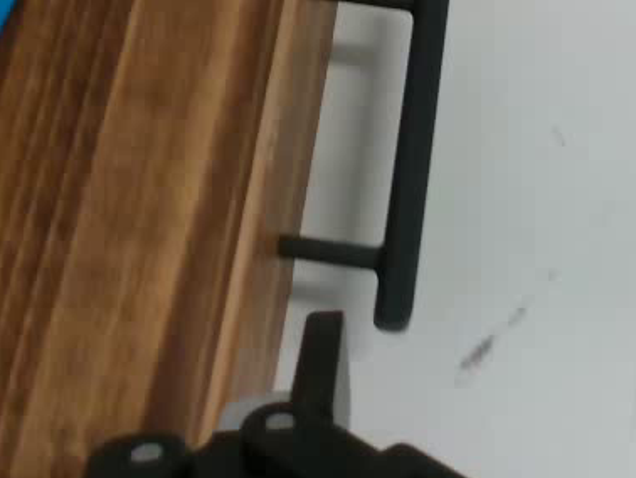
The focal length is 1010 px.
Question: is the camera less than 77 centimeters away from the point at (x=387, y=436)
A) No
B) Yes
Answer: B)

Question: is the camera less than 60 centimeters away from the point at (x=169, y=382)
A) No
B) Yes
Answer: B)

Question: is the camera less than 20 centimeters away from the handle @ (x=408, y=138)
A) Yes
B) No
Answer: B)

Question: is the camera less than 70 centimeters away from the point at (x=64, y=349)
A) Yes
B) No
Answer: A)

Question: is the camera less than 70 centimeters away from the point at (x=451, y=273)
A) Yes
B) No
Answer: A)

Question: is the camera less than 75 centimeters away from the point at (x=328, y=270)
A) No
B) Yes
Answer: B)

